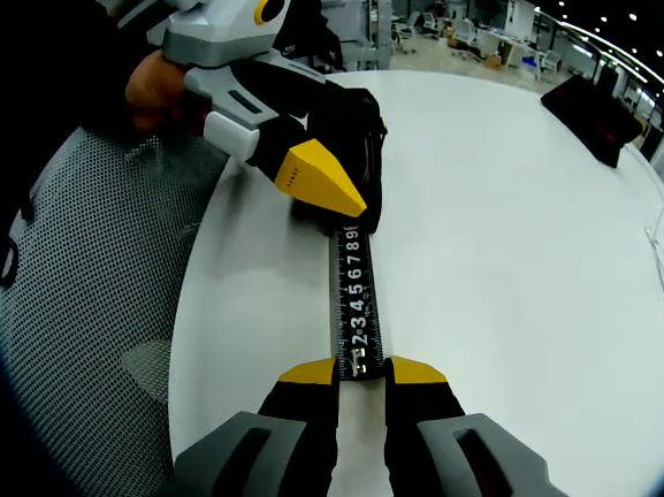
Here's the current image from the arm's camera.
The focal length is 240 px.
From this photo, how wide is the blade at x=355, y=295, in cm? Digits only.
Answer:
2.4
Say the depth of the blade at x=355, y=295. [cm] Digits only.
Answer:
13.2
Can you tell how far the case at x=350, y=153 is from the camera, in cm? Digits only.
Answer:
14.4
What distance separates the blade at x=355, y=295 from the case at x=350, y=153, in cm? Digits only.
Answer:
8.5
